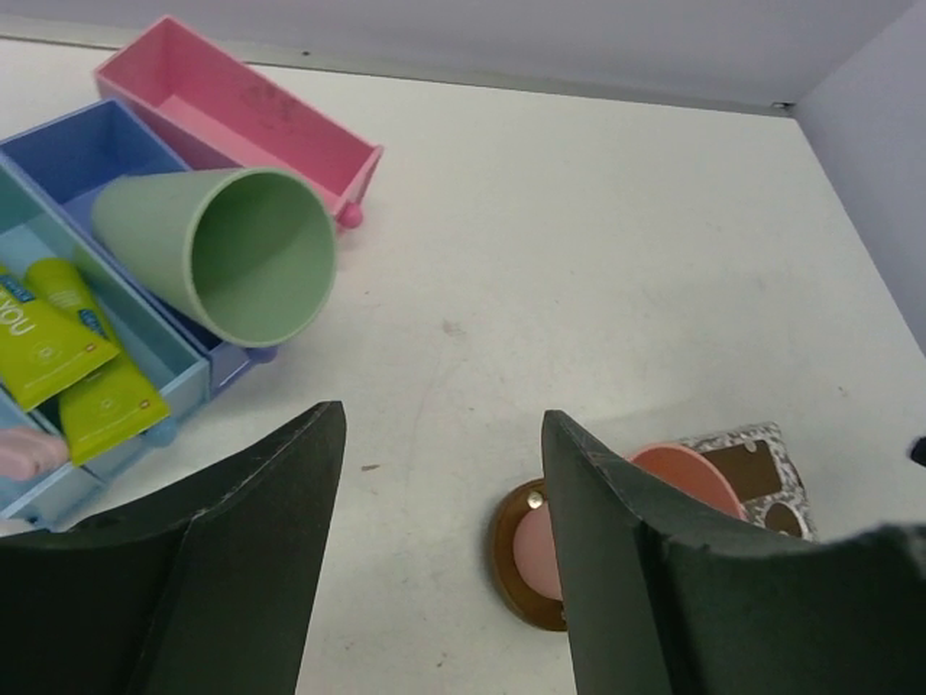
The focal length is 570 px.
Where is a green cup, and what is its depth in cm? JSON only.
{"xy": [232, 254], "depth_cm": 33.3}
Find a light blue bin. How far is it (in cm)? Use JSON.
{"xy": [162, 359], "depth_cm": 34.1}
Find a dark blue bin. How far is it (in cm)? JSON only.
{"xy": [73, 152], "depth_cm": 34.0}
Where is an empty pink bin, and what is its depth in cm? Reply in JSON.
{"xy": [232, 116], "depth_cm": 43.6}
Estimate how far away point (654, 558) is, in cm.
6.2
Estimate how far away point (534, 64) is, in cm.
62.4
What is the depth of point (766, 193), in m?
0.696
